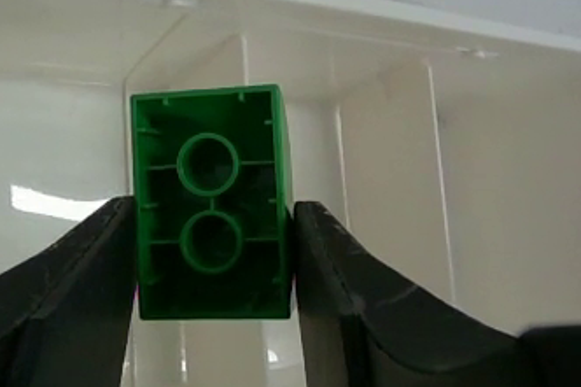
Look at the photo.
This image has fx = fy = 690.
Would the part of the white three-compartment tray at (461, 140) survive a crop that discards the left half of the image?

yes

Suppose the lens faces south horizontally: is the white three-compartment tray at (461, 140) more to the east or west of the image centre?

west

